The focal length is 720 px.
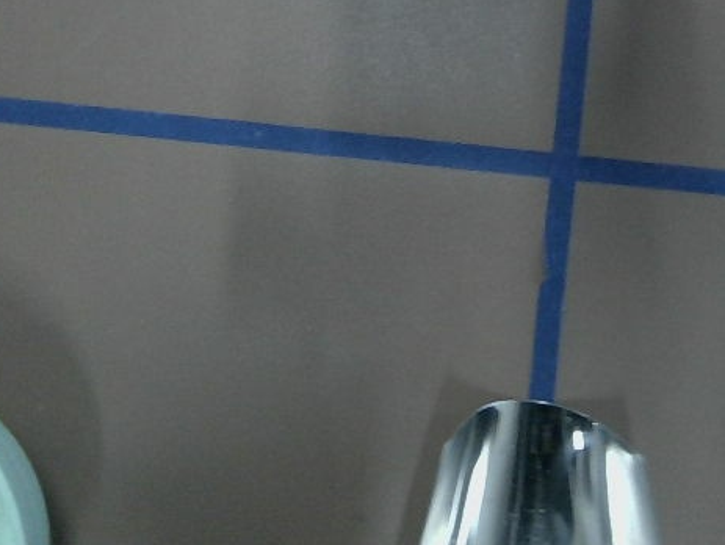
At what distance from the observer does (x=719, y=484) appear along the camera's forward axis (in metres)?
0.270

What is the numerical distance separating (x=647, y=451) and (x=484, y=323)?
78 millimetres

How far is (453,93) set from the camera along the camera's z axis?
0.908 ft

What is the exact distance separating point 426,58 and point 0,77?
16.5 centimetres

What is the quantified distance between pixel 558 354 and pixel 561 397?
0.016 metres

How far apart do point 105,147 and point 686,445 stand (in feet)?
0.816

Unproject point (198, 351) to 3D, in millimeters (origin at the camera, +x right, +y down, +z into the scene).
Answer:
(-62, 30, 280)

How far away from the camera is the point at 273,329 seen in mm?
279

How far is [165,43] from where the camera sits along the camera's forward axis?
0.925 ft

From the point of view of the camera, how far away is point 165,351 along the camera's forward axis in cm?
28.0

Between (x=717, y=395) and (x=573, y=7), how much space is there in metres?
0.160

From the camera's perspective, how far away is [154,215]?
11.06 inches

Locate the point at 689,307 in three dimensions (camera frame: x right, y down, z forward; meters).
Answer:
(0.125, 0.014, 0.272)

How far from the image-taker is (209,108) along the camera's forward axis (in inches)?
11.06

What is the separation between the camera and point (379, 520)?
0.276 metres

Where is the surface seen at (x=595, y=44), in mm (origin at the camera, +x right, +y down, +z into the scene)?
(91, -89, 275)

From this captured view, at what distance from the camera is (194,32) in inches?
11.08

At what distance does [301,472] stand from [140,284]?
0.093 meters
